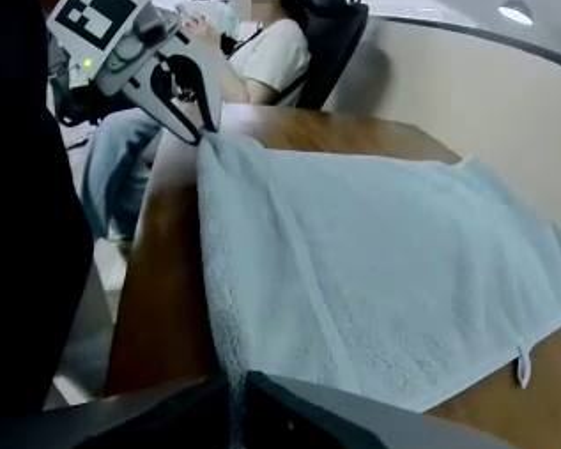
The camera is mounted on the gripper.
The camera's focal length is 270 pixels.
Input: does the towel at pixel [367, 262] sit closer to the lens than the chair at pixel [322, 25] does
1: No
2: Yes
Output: 2
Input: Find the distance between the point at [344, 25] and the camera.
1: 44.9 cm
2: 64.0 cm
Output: 2
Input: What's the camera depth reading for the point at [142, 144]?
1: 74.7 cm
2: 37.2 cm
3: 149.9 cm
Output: 1
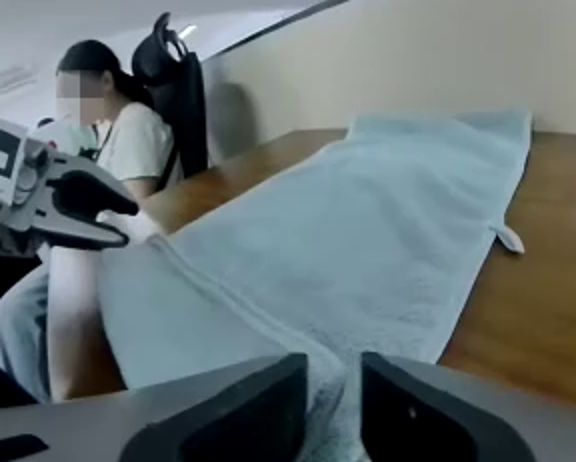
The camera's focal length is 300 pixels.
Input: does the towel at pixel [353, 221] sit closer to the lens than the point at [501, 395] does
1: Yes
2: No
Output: 2
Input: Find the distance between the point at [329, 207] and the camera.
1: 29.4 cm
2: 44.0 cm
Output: 1
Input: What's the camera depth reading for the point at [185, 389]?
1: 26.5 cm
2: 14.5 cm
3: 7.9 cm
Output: 3
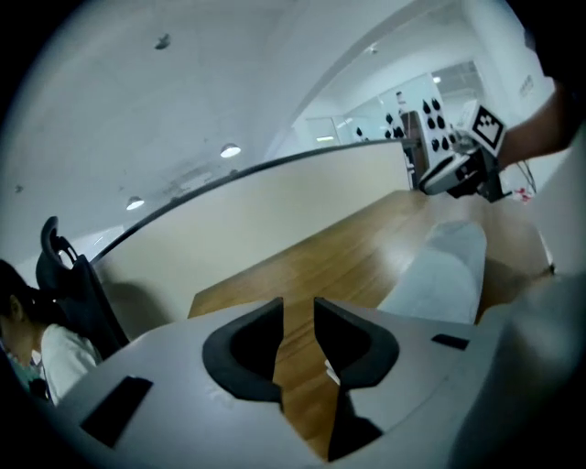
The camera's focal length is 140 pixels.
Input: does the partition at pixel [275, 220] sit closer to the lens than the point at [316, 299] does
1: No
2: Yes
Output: 1
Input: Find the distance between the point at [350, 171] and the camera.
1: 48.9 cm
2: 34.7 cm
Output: 1
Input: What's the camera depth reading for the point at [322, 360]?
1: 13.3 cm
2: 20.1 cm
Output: 1
